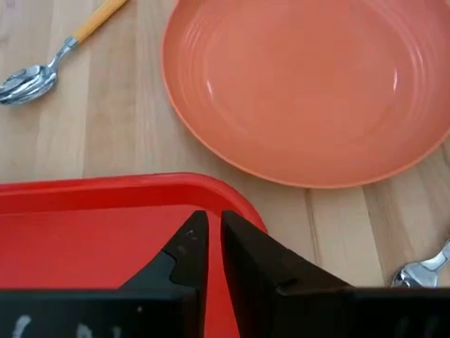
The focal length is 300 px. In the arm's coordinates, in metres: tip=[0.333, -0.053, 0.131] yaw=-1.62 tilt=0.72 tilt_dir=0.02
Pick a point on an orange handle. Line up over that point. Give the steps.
Orange handle: pixel (95, 19)
Going straight down, the gripper lands at: (211, 259)
Error right in the picture ≈ -0.113 m
Error up in the picture ≈ 0.240 m
Picture right, in the arm's axes = (cos(yaw), sin(yaw)) = (cos(-1.62), sin(-1.62)) = (-0.049, -0.999)
Picture up, in the arm's axes = (-sin(yaw), cos(yaw)) = (0.999, -0.049)
Move = error right × picture right + error up × picture up = -0.113 × (-0.049, -0.999) + 0.240 × (0.999, -0.049) = (0.245, 0.101) m
Target = tip + move = (0.333, -0.053) + (0.245, 0.101) = (0.578, 0.048) m
Length of the move = √(0.245² + 0.101²) = 0.265 m
Already lined up (within 0.02 m)? 0.265 ≥ 0.02, so no
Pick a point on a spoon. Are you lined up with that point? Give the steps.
Spoon: pixel (28, 84)
Going straight down, the gripper lands at: (211, 259)
Error right in the picture ≈ -0.168 m
Error up in the picture ≈ 0.160 m
Picture right, in the arm's axes = (cos(yaw), sin(yaw)) = (cos(-1.62), sin(-1.62)) = (-0.049, -0.999)
Picture up, in the arm's axes = (-sin(yaw), cos(yaw)) = (0.999, -0.049)
Move = error right × picture right + error up × picture up = -0.168 × (-0.049, -0.999) + 0.160 × (0.999, -0.049) = (0.168, 0.160) m
Target = tip + move = (0.333, -0.053) + (0.168, 0.160) = (0.501, 0.107) m
Length of the move = √(0.168² + 0.160²) = 0.232 m
Lined up (within 0.02 m)? 0.232 ≥ 0.02, so no
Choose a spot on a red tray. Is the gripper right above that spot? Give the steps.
Red tray: pixel (28, 235)
Going straight down, the gripper lands at: (211, 259)
Error right in the picture ≈ -0.156 m
Error up in the picture ≈ 0.021 m
Picture right, in the arm's axes = (cos(yaw), sin(yaw)) = (cos(-1.62), sin(-1.62)) = (-0.049, -0.999)
Picture up, in the arm's axes = (-sin(yaw), cos(yaw)) = (0.999, -0.049)
Move = error right × picture right + error up × picture up = -0.156 × (-0.049, -0.999) + 0.021 × (0.999, -0.049) = (0.029, 0.155) m
Target = tip + move = (0.333, -0.053) + (0.029, 0.155) = (0.362, 0.102) m
Length of the move = √(0.029² + 0.155²) = 0.158 m
Lined up (within 0.02 m)? 0.158 ≥ 0.02, so no
